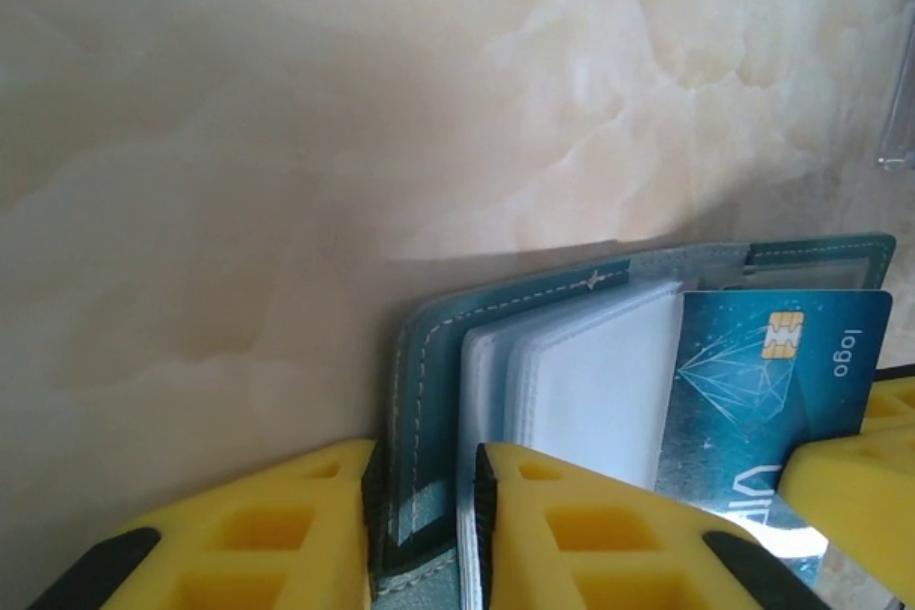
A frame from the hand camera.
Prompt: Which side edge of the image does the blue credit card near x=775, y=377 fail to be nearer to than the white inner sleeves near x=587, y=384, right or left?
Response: left

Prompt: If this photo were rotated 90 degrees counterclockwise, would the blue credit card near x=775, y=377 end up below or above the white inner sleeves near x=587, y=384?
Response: above

